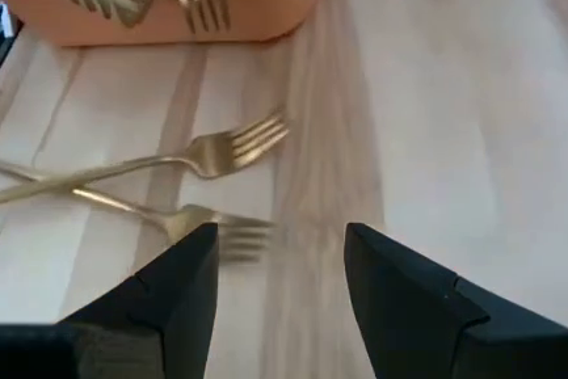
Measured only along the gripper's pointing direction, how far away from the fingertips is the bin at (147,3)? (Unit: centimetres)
10.5

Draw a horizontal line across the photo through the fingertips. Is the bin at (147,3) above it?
yes

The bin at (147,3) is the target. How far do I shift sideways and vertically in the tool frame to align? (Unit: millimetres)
55 to the left, then 58 up

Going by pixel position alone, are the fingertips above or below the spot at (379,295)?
above

